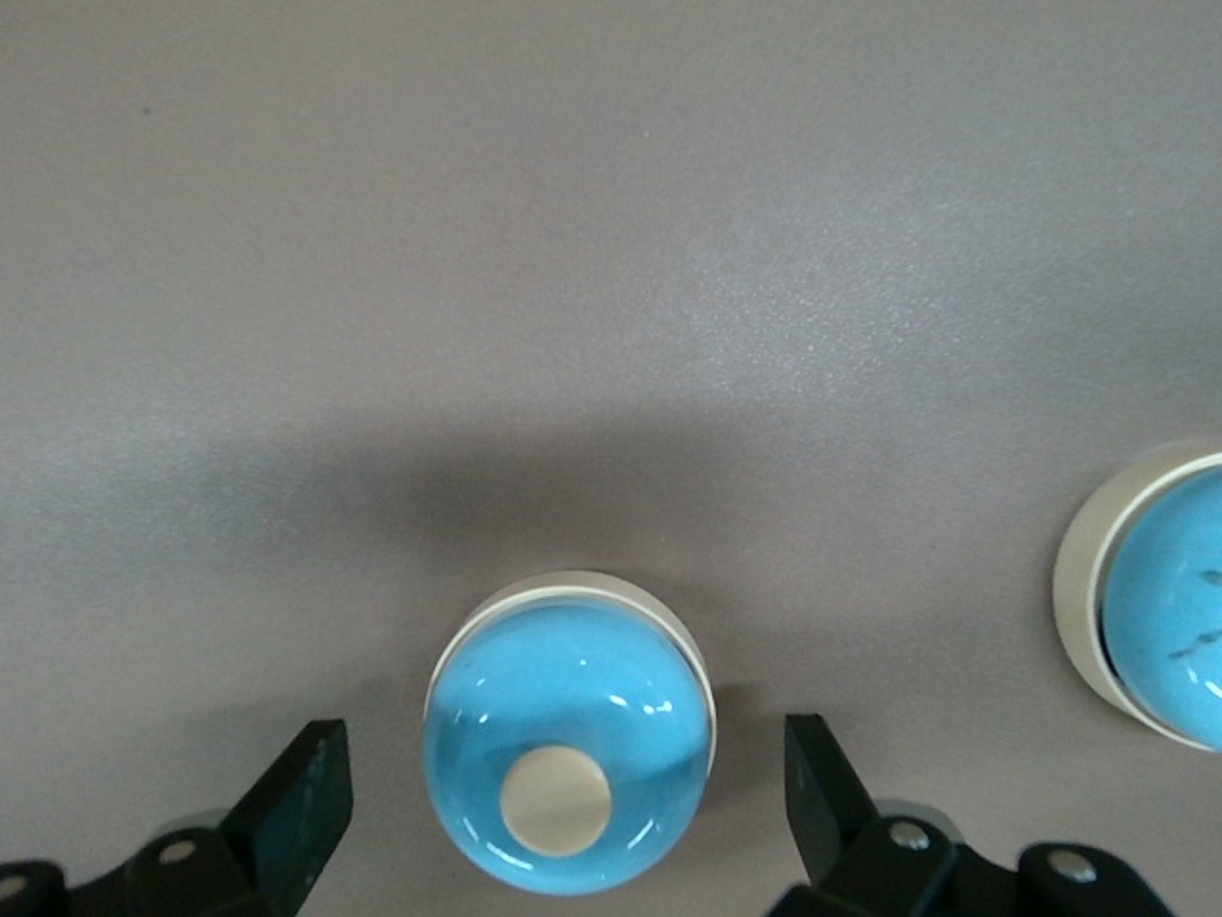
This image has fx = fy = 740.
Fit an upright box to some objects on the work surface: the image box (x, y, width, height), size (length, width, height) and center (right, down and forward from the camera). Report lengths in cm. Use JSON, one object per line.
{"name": "blue bowl", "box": [424, 575, 290, 319], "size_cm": [5.3, 5.3, 4.0], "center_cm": [-0.8, 5.4, 15.0]}

